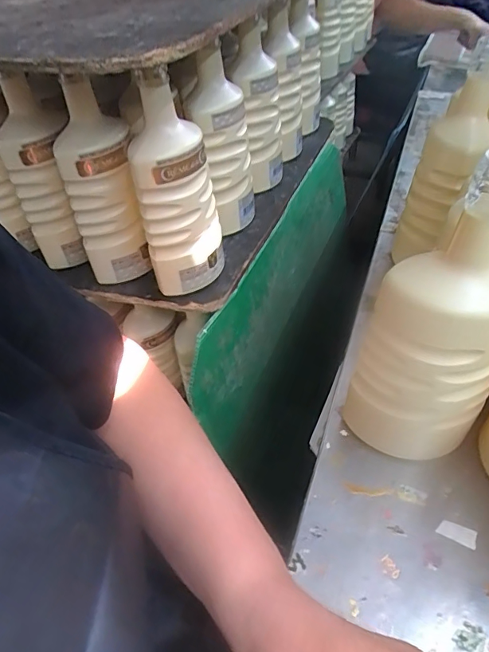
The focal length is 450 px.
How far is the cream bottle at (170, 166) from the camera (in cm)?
47.3
